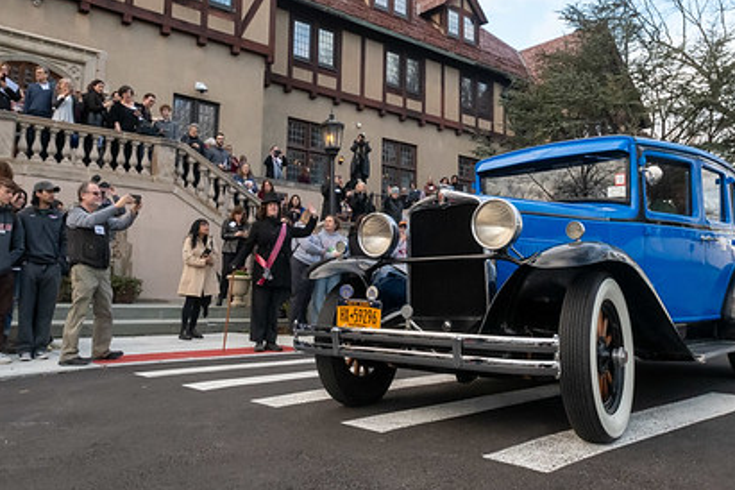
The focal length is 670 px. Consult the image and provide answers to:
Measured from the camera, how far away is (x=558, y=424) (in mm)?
4688

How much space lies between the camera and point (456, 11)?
2655 cm

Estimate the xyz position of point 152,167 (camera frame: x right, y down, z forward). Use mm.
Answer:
(-4310, -1571, 13384)

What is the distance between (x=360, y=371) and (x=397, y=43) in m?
20.0

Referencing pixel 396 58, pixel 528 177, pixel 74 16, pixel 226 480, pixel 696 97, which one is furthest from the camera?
pixel 396 58

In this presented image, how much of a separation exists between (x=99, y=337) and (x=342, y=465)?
16.2 feet

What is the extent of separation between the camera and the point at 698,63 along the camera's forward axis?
68.2ft

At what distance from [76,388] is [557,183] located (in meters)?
4.66

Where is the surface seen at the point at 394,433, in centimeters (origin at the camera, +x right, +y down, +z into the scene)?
(17, 122, 442)

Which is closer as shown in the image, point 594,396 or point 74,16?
point 594,396

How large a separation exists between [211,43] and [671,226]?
14.6 m

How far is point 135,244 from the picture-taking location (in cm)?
1277

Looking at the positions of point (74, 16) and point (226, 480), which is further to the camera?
point (74, 16)

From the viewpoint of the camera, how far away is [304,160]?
21.0 metres

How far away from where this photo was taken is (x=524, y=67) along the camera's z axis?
97.4ft

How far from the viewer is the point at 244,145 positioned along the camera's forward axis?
1823cm

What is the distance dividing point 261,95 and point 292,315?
32.3 ft

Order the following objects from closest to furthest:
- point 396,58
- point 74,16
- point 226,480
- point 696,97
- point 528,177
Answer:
point 226,480 → point 528,177 → point 74,16 → point 696,97 → point 396,58

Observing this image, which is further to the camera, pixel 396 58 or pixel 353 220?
pixel 396 58

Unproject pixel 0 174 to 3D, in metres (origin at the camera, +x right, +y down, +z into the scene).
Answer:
(-4.00, -0.78, 7.25)

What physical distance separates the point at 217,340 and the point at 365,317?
5.70 m

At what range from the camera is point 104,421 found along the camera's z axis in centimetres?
480

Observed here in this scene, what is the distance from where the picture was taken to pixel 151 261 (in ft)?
42.7
